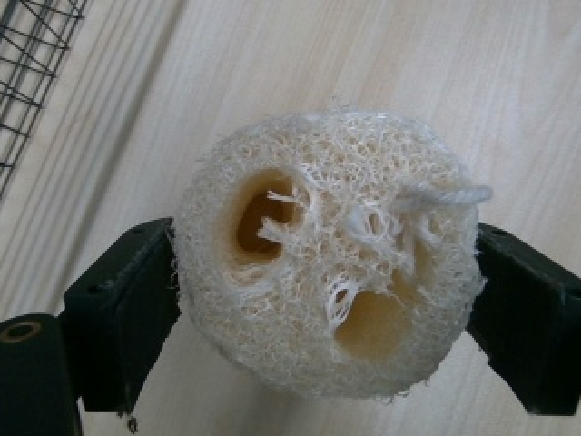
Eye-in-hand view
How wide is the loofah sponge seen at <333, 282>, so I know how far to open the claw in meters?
I'd put it at 0.05 m.
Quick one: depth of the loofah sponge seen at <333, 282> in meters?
Looks like 0.08 m.
